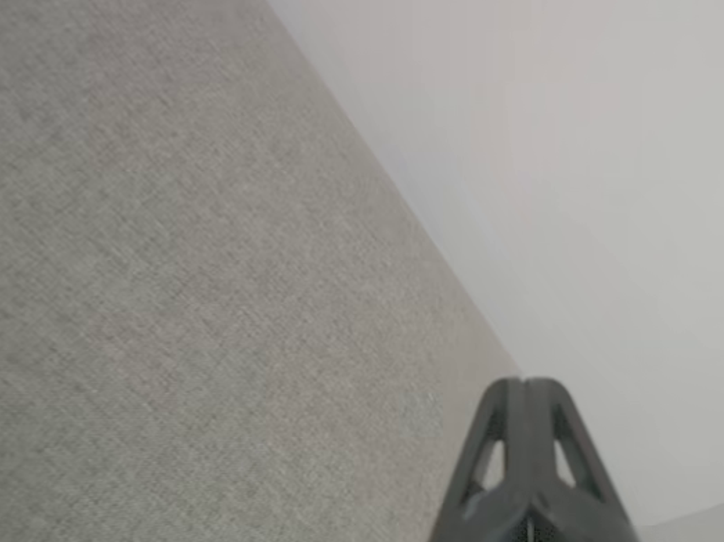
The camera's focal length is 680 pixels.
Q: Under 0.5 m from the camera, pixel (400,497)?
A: Yes.
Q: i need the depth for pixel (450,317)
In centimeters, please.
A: 43.6 cm.
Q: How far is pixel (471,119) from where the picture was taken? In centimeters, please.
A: 62.0 cm.
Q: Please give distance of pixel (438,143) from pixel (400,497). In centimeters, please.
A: 40.9 cm.
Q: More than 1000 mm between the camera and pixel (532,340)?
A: No.
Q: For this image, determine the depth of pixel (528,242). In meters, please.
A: 0.668 m.
